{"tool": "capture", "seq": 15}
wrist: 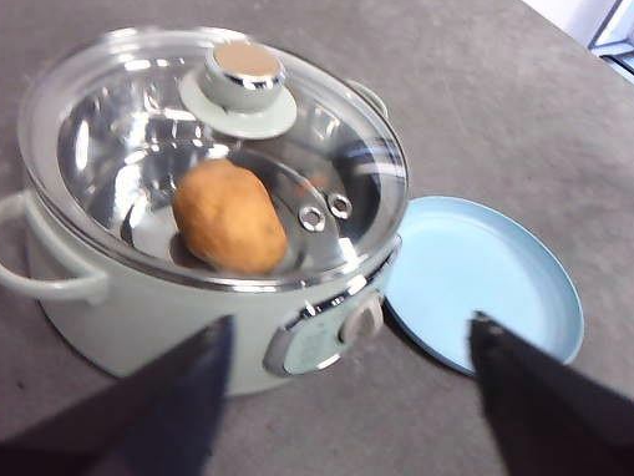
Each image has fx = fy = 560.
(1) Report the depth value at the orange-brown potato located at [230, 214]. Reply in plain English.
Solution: The photo places the orange-brown potato located at [230, 214] at a depth of 0.371 metres.
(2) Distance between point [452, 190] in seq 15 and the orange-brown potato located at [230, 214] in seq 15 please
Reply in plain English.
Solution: Between point [452, 190] in seq 15 and the orange-brown potato located at [230, 214] in seq 15, the distance is 0.323 metres.
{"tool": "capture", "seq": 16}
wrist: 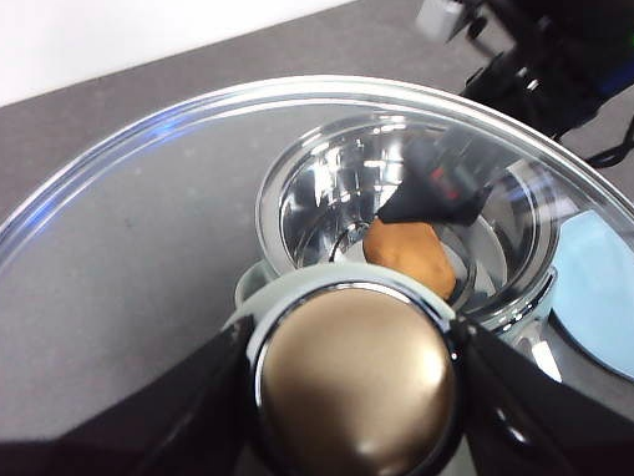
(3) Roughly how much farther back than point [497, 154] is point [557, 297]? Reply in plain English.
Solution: The depth of point [557, 297] exceeds that of point [497, 154] by 0.312 metres.
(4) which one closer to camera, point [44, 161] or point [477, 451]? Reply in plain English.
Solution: The nearer to the camera, of point [44, 161] and point [477, 451], is point [477, 451].
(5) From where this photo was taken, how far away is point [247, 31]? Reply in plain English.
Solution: The depth of point [247, 31] is 0.880 metres.
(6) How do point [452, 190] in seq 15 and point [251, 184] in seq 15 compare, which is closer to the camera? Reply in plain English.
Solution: Of the two, point [452, 190] in seq 15 and point [251, 184] in seq 15, the one nearest the camera is point [251, 184] in seq 15.
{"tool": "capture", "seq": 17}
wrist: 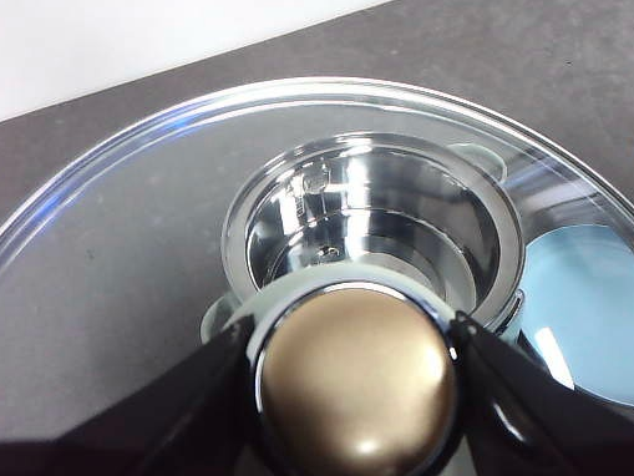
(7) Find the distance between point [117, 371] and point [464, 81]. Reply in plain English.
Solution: The Euclidean distance from point [117, 371] to point [464, 81] measures 0.579 metres.
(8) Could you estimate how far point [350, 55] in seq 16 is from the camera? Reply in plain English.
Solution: The range from the camera to point [350, 55] in seq 16 is 0.810 metres.
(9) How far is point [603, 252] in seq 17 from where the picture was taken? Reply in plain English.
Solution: Relative to the camera, point [603, 252] in seq 17 sits at a depth of 0.572 metres.
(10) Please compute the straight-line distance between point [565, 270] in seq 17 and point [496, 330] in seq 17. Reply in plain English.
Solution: As the crow flies, point [565, 270] in seq 17 to point [496, 330] in seq 17 is 0.192 metres.
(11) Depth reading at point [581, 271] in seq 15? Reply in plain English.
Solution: The distance from the camera to point [581, 271] in seq 15 is 0.576 metres.
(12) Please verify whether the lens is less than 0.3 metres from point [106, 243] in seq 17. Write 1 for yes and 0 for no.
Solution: 0
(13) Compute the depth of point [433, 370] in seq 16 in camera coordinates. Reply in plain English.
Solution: Relative to the camera, point [433, 370] in seq 16 sits at a depth of 0.104 metres.
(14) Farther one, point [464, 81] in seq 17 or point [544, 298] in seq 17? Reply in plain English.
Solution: For point [464, 81] in seq 17 versus point [544, 298] in seq 17, the deeper object is point [464, 81] in seq 17.
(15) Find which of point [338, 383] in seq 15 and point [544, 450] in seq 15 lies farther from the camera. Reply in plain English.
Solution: For point [338, 383] in seq 15 versus point [544, 450] in seq 15, the deeper object is point [338, 383] in seq 15.
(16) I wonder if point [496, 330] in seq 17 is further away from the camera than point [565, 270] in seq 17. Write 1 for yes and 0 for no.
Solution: 0
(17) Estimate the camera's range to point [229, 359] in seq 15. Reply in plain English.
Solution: Point [229, 359] in seq 15 is at a depth of 0.132 metres.
